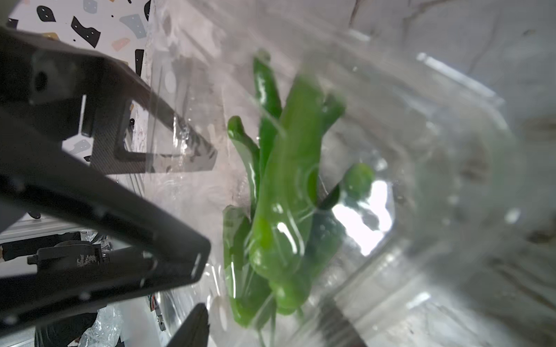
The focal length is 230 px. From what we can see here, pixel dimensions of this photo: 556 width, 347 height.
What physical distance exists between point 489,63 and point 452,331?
9.9cm

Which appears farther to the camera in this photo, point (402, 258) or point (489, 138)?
point (402, 258)

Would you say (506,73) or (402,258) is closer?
(506,73)

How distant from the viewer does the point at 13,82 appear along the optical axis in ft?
0.25

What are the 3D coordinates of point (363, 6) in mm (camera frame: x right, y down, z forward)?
(42, -77, 121)

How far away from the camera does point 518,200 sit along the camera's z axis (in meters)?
0.09

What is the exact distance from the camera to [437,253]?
10.2 cm

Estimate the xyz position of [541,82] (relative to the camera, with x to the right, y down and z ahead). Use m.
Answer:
(0.085, -0.027, 0.082)

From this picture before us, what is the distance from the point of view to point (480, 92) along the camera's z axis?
0.09 meters

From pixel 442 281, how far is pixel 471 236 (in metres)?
0.02

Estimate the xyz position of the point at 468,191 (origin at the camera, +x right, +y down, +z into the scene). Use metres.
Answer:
(0.073, 0.007, 0.095)

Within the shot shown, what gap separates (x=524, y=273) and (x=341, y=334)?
2.68 inches

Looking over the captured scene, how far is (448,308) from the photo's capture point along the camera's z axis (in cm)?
10.0

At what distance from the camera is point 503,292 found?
0.291 ft

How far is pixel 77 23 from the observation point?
377 mm

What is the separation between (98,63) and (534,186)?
192mm

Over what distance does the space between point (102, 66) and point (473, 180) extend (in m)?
0.18

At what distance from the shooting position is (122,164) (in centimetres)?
14.0

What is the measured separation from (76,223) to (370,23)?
137 millimetres

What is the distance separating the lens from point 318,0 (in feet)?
0.46
